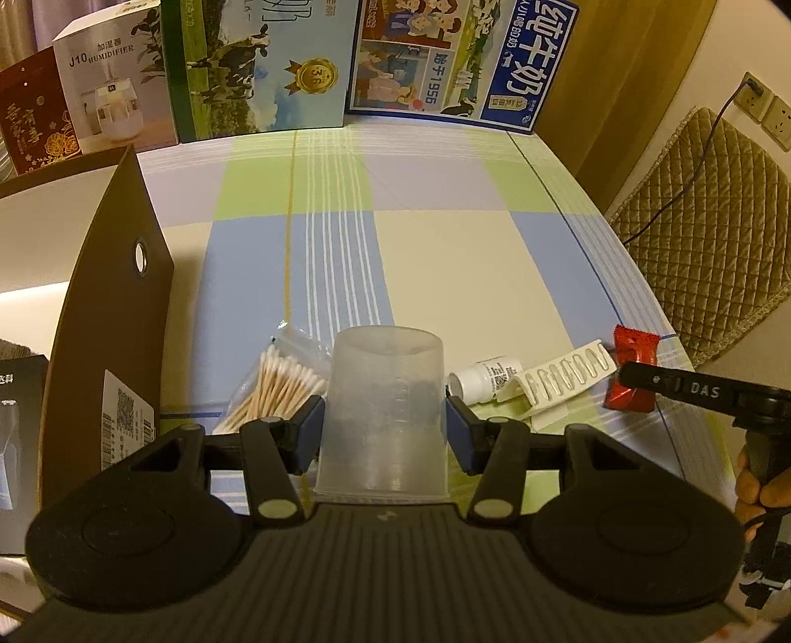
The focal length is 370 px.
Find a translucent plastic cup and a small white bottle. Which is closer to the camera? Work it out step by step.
Translucent plastic cup: at (383, 438), depth ≈ 12.7 cm
Small white bottle: at (479, 383), depth ≈ 22.8 cm
Compare the depths: 12.7 < 22.8
Closer to the camera: translucent plastic cup
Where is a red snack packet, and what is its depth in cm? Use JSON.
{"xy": [633, 344], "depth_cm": 25.7}
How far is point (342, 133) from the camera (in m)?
0.41
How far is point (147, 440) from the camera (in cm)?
16.8
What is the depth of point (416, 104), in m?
0.43
